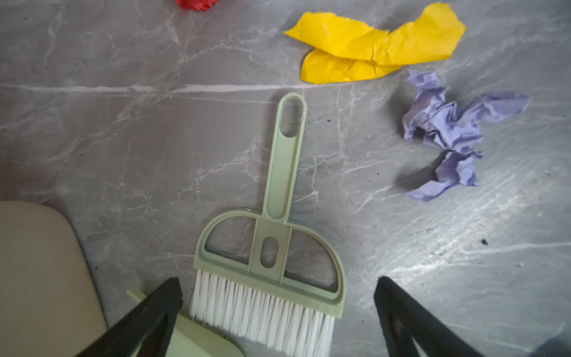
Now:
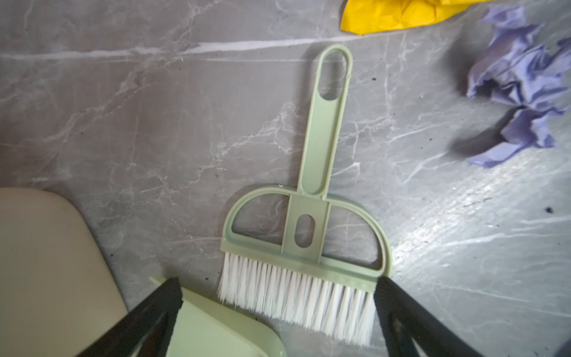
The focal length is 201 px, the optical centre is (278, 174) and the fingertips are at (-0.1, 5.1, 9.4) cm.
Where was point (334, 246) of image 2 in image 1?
[296, 267]
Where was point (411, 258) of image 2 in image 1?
[365, 282]
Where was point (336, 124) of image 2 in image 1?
[295, 158]
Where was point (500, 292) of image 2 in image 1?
[448, 319]
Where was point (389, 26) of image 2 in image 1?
[339, 78]
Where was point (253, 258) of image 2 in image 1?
[222, 276]
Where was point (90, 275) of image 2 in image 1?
[74, 285]
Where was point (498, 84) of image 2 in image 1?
[425, 131]
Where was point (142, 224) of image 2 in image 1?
[126, 239]
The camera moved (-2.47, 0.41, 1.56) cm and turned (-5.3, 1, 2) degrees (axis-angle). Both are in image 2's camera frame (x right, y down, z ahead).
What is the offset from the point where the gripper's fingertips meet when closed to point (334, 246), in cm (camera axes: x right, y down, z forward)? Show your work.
In image 1: (296, 267)
Lens distortion: small
Without the rotation = (296, 267) rotated by (5.3, -1, -2) degrees = (295, 245)
Parallax in x = 295 - 334 = -39 px
Pixels from centre = 295 - 278 = 17 px
Depth = (focal length * move right - pixels from centre * move ahead) / parallax = (201 * (-2.47) - 17 * 1.56) / (-39) = (-496.47 - 26.52) / (-39) = -522.99 / (-39) = 13.4 cm
Right of the camera ≈ 3.8 cm
Down from the camera ≈ 4.5 cm
From the fingertips = (right, down, depth) - fingertips = (3.8, 4.5, 13.4) - (-0.1, 5.1, 9.4) = (3.9, -0.6, 4.0) cm
Would the fingertips close on that exact spot? no
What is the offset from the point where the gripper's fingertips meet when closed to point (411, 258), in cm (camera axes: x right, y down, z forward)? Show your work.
In image 1: (365, 282)
Lens distortion: small
Without the rotation = (365, 282) rotated by (5.3, -1, -2) degrees = (360, 256)
Parallax in x = 360 - 411 = -51 px
Pixels from centre = 360 - 278 = 82 px
Depth = (focal length * move right - pixels from centre * move ahead) / parallax = (201 * (-2.47) - 82 * 1.56) / (-51) = (-496.47 - 127.92) / (-51) = -624.39 / (-51) = 12.2 cm
Right of the camera ≈ 8.2 cm
Down from the camera ≈ 4.8 cm
From the fingertips = (right, down, depth) - fingertips = (8.2, 4.8, 12.2) - (-0.1, 5.1, 9.4) = (8.3, -0.3, 2.8) cm
Would the fingertips close on that exact spot? no
